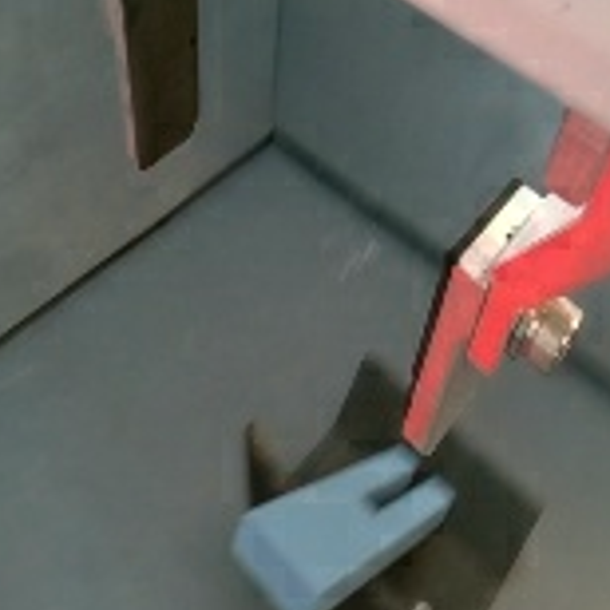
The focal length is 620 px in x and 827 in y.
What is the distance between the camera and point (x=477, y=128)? approximately 487 mm
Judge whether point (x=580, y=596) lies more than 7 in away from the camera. yes
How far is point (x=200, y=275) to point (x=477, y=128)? approximately 224 mm
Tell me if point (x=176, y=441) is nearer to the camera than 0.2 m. no
